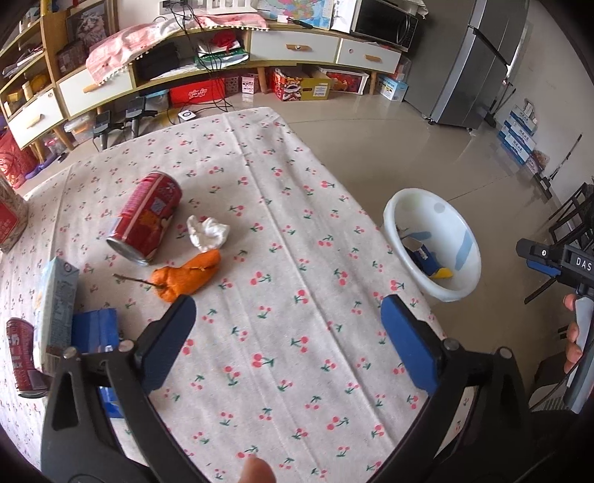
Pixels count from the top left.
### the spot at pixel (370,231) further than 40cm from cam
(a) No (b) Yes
a

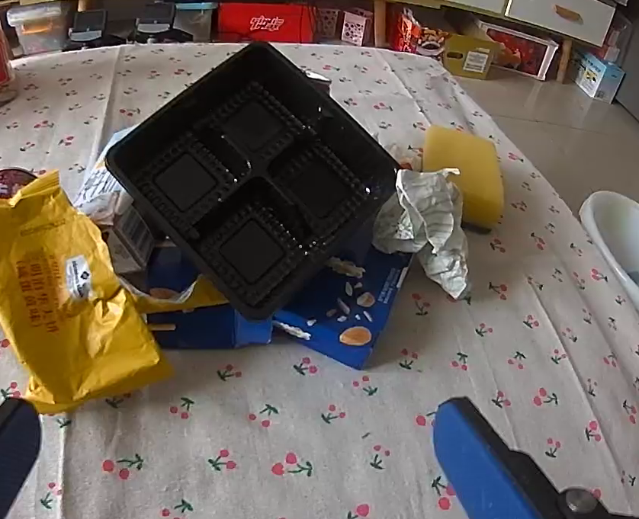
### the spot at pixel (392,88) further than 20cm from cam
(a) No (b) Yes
b

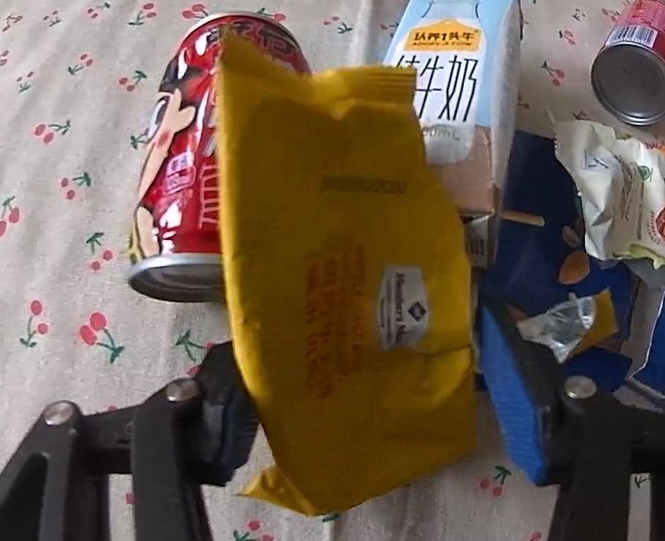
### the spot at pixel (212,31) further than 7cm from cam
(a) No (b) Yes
b

